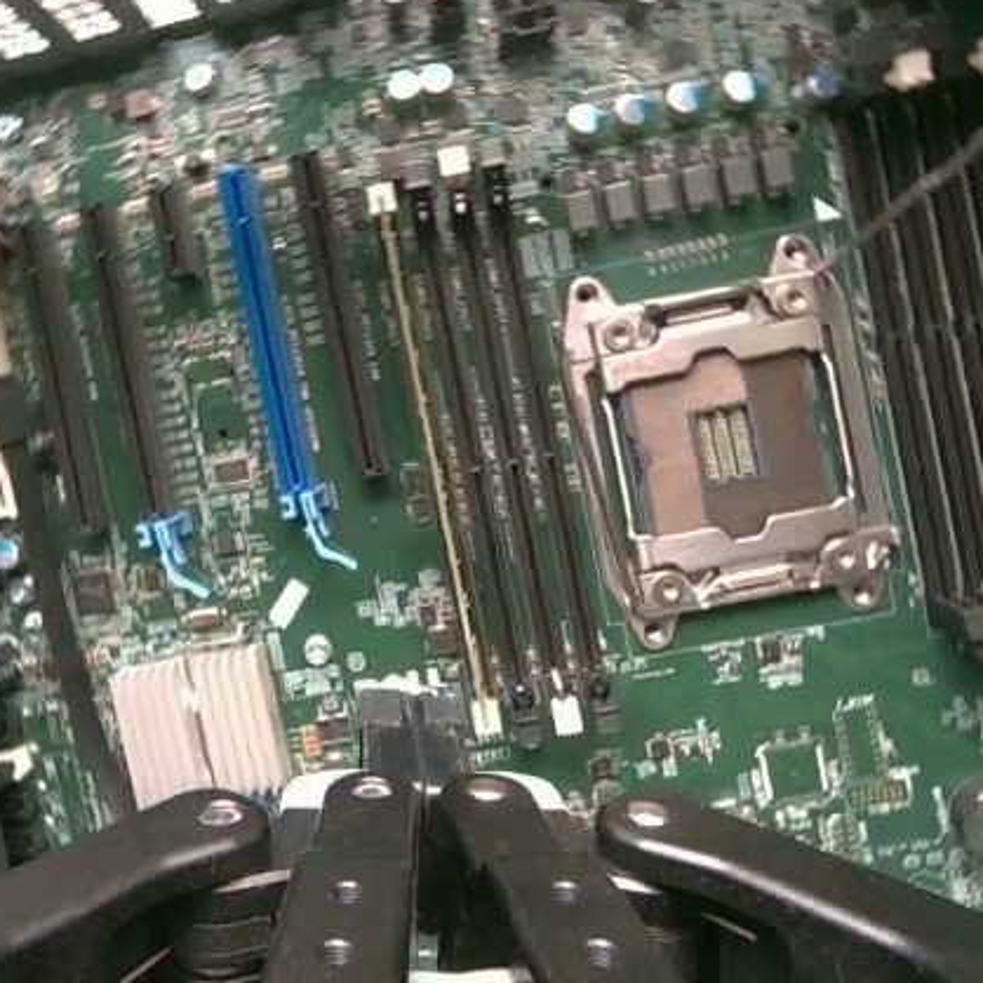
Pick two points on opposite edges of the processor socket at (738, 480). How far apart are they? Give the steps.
Real size ≈ 8.3 cm
Endpoints: (700, 292), (762, 599)
Size in the image = √((762 - 700)² + (599 - 292)²) = 313 px
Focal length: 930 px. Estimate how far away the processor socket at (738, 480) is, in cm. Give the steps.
Depth = focal length · real size / size in the image = 930 · 8.3 / 313 = 24.7 cm
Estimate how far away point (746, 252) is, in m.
0.25
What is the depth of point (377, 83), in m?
0.26
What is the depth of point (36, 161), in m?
0.27
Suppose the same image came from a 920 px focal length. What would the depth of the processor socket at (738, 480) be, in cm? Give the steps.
Depth = focal length · real size / size in the image = 920 · 8.3 / 313 = 24.4 cm
